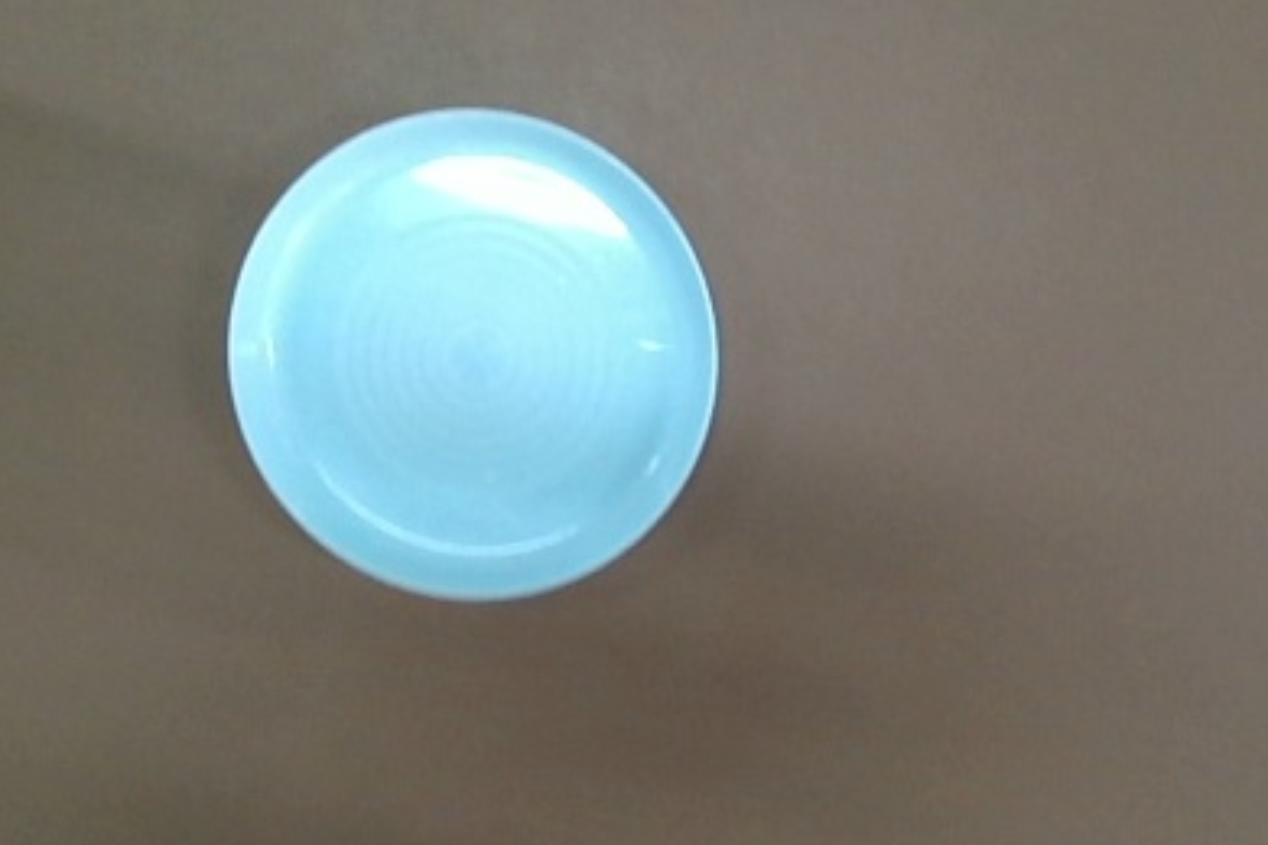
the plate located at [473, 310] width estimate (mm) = 186
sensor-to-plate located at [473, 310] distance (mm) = 489
